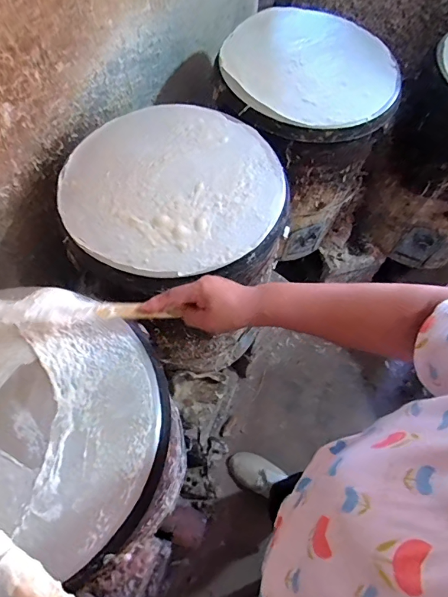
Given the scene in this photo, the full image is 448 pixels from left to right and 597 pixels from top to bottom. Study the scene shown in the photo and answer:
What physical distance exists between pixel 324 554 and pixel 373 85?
840mm

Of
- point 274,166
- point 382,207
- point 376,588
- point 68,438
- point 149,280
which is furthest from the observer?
point 382,207

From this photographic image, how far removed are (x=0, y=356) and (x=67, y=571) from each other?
26.9 cm

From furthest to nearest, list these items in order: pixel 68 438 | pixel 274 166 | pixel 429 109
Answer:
pixel 429 109
pixel 274 166
pixel 68 438

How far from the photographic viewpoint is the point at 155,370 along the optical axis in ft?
1.767

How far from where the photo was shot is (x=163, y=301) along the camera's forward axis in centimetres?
50.2

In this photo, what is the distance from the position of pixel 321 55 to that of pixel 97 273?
24.99 inches

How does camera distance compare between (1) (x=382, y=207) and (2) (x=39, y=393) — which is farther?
(1) (x=382, y=207)

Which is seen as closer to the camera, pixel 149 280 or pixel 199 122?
pixel 149 280

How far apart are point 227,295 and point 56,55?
20.04 inches

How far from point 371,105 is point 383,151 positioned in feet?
1.042

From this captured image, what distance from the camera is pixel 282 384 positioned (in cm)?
144.5

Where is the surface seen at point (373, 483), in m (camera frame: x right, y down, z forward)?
(0.120, 0.148, 0.324)

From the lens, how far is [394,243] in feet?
3.832

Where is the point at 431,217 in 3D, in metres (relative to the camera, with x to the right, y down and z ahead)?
(0.526, -0.207, 1.025)

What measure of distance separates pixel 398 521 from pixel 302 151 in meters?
0.696

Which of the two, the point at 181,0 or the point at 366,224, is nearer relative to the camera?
the point at 181,0

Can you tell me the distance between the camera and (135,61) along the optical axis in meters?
0.849

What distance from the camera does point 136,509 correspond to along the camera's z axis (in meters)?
0.482

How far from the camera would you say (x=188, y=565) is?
1.181 m

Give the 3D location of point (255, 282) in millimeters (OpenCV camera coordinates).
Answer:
(60, -31, 763)

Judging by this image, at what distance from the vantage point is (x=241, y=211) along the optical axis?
651 millimetres

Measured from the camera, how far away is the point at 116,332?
0.555 metres
